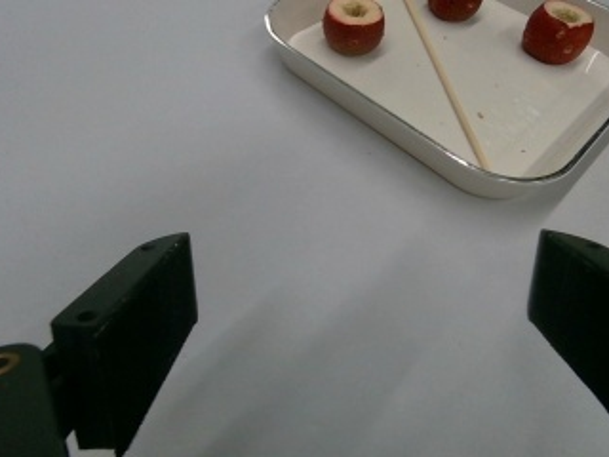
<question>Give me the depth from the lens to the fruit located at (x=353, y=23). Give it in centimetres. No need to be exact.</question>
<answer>18</answer>
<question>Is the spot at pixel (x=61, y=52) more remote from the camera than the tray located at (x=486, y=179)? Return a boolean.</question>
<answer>true</answer>
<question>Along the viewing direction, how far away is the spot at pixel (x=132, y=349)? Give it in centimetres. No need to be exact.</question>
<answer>7</answer>
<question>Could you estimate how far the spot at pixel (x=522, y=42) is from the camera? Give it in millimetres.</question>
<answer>213</answer>
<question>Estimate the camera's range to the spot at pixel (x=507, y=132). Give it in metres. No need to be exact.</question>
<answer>0.17</answer>
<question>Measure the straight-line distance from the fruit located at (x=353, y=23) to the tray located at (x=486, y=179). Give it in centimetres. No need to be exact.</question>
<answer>10</answer>
